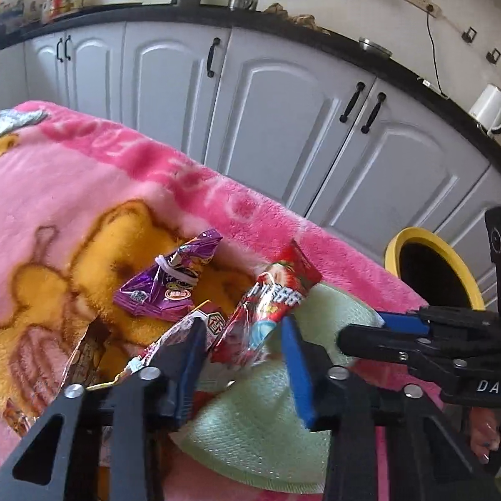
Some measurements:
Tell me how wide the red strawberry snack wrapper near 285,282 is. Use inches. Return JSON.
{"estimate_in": 0.8}
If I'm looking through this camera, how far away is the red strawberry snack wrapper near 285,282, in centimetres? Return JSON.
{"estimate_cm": 12.7}
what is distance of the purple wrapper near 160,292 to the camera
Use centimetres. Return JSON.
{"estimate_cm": 15.0}
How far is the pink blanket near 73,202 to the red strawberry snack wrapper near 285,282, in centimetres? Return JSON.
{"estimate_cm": 19.3}
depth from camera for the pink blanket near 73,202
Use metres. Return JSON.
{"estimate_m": 0.188}
